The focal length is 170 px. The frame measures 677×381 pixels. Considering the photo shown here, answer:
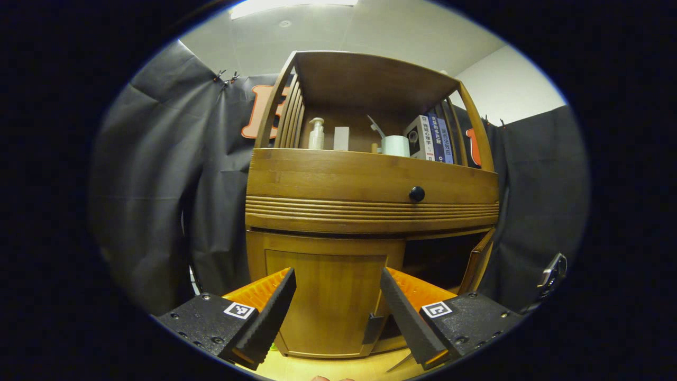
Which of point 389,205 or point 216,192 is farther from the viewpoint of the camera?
point 216,192

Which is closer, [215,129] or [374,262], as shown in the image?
[374,262]

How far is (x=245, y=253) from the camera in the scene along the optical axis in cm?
60.2

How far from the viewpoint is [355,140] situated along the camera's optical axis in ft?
2.157

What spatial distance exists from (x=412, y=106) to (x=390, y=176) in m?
0.562

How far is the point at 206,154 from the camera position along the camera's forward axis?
52.0cm

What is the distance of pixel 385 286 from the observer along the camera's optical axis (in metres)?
0.126

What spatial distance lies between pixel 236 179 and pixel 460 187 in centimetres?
71.0

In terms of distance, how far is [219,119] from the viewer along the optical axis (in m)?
0.583

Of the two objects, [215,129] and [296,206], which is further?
[215,129]

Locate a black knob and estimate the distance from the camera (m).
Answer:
(417, 194), 0.244 m

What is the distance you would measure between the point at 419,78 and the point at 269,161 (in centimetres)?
58.0

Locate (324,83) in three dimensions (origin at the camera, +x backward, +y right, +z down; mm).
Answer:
(-506, -51, -464)

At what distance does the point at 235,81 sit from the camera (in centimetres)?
62.1

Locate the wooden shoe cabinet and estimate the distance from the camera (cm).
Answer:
(370, 179), 25.7 cm

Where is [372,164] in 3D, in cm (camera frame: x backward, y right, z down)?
(-26.0, 5.4, -5.1)

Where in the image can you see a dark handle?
(372, 328)

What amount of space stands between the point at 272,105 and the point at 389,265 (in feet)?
1.391

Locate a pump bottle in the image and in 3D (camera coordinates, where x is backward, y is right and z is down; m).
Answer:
(316, 135), at (-0.493, -0.069, -0.203)

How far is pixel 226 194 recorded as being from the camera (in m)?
0.558

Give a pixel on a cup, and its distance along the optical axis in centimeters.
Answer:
(395,145), 41.0 centimeters

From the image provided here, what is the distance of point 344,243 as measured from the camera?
0.252m
